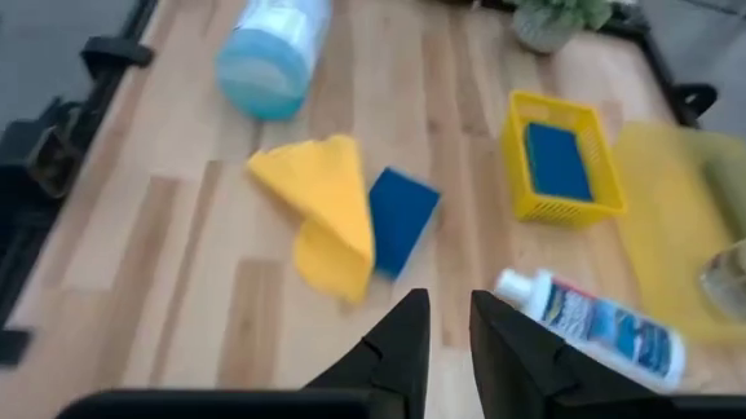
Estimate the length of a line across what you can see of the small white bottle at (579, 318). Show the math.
Actual size ≈ 18.3 cm
Opposite edges: (499, 278), (683, 370)
Size in pixels = √((683 − 499)² + (370 − 278)²) = 206 px
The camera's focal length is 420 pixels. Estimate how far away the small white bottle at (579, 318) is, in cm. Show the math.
Distance = focal length × actual size ÷ size in pixels = 420 × 18.3 ÷ 206 = 37.3 cm
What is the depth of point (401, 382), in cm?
6.1
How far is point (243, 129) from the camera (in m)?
0.427
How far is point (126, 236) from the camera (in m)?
0.342
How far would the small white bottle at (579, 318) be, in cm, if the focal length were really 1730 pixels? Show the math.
Distance = focal length × actual size ÷ size in pixels = 1730 × 18.3 ÷ 206 = 153.7 cm
